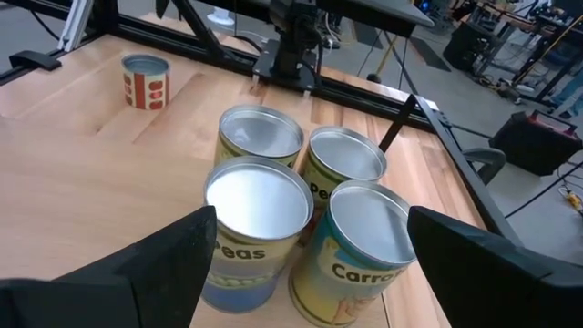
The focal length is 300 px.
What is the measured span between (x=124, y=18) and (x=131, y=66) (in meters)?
0.26

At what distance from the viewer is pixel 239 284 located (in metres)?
0.19

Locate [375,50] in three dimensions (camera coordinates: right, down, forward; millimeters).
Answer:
(991, -1318, 3381)

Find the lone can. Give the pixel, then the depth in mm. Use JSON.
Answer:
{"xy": [146, 80], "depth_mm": 408}

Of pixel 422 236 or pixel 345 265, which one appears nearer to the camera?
pixel 422 236

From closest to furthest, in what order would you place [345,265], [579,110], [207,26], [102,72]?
[345,265] < [102,72] < [207,26] < [579,110]

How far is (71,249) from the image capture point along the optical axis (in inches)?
8.80

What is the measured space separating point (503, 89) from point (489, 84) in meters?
0.16

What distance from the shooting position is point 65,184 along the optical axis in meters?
0.26

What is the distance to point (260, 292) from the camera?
20.6 centimetres

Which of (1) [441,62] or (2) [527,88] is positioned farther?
(1) [441,62]

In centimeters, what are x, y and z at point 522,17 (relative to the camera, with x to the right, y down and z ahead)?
(255.7, -161.9, 321.2)

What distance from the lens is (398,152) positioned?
54.6cm

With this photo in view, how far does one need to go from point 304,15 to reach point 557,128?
2.52 meters

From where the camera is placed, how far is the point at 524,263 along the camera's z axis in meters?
0.06

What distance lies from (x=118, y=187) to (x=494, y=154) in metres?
0.60

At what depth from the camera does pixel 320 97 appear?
605mm

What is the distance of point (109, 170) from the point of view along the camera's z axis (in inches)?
11.33
